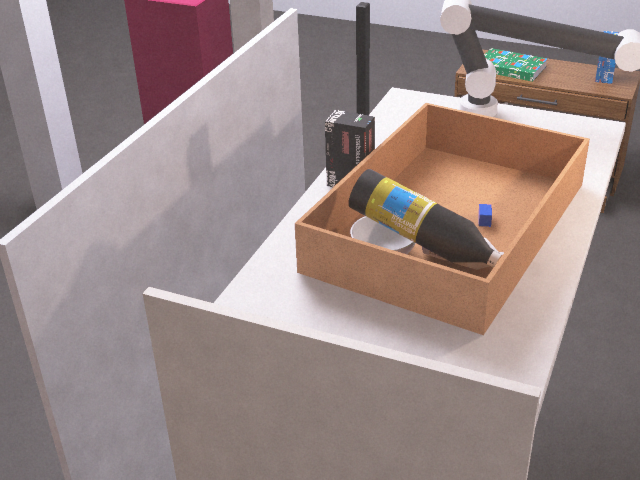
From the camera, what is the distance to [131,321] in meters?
1.986

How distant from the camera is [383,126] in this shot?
89.72 inches

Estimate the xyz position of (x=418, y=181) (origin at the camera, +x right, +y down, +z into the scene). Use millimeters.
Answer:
(230, -136, 2040)

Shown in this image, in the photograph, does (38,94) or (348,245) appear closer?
(348,245)

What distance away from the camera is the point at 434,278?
5.195 ft

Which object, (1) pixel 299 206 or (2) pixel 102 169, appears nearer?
(2) pixel 102 169

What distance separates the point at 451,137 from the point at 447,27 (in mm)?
285

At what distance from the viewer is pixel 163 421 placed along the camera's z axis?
223.0 centimetres

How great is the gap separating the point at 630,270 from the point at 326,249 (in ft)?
5.913

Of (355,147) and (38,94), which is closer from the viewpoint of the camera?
(355,147)

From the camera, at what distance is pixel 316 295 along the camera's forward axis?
170.3 cm

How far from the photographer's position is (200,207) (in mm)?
2181

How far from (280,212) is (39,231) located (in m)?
1.118

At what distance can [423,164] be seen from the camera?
210.4 cm

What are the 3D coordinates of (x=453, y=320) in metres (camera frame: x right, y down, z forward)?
(0.246, 0.148, 1.612)

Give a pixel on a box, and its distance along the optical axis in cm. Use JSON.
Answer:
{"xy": [347, 143], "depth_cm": 195.2}

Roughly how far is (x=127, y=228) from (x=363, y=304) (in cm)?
56.5

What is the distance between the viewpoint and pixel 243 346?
1.431m
